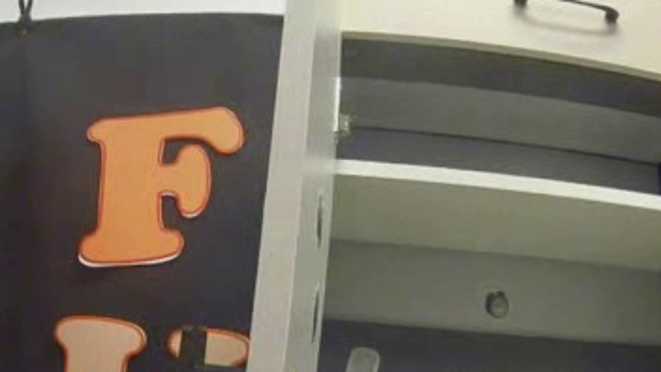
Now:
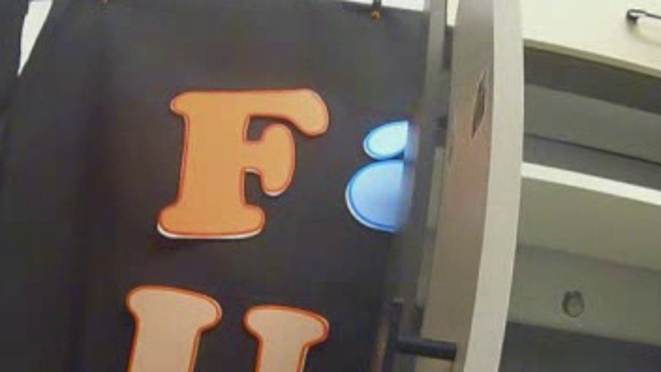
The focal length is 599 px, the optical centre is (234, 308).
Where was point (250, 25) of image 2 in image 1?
[163, 46]
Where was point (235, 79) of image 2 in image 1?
[150, 103]
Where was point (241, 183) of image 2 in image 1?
[158, 207]
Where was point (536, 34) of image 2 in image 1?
[416, 31]
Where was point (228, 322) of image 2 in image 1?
[152, 347]
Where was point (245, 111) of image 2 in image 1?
[160, 134]
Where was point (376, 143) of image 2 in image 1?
hidden
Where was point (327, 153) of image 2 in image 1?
[243, 170]
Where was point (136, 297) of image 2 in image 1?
[63, 328]
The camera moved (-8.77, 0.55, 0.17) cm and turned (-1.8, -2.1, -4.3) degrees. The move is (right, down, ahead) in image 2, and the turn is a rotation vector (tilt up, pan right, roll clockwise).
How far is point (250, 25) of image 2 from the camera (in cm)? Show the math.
Same point in image 1: (163, 46)
Lens distortion: too large to triangulate
Depth ≈ 106.7 cm
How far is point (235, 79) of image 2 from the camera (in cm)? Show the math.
Same point in image 1: (150, 103)
Lens distortion: too large to triangulate
Depth ≈ 103.0 cm
